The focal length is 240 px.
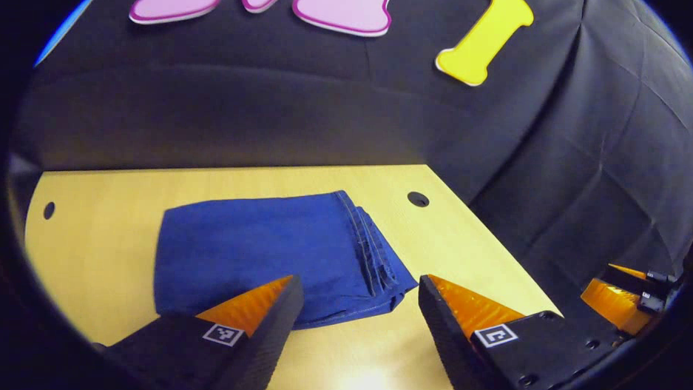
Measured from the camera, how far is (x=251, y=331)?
0.08 m

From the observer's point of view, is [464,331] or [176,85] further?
[176,85]

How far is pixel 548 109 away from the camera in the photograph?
459mm

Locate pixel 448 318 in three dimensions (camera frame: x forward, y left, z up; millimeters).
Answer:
(85, -44, -64)

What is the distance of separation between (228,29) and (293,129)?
183 mm

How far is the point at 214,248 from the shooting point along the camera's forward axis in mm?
261

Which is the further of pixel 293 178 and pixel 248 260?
pixel 293 178

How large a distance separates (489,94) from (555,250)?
0.64 meters

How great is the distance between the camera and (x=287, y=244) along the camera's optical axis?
302 mm

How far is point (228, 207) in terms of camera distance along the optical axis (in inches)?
12.37

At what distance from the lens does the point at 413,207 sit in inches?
17.53

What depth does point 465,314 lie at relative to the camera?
0.09m

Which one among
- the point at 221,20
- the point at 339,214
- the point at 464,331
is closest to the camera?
the point at 464,331

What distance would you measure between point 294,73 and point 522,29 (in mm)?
420

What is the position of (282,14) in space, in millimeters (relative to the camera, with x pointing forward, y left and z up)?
(163, 69, 199)

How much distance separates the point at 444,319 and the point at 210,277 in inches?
9.89

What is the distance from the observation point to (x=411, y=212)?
43.4cm

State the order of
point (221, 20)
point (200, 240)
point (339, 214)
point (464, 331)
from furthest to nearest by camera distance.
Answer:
point (339, 214), point (200, 240), point (221, 20), point (464, 331)

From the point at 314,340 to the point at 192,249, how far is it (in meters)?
0.19

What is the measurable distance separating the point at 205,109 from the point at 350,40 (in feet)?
0.64

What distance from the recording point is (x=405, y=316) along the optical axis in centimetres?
26.4

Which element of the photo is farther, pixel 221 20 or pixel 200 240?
pixel 200 240

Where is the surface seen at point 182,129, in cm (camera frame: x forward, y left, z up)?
(24.3, 21.6, 9.0)
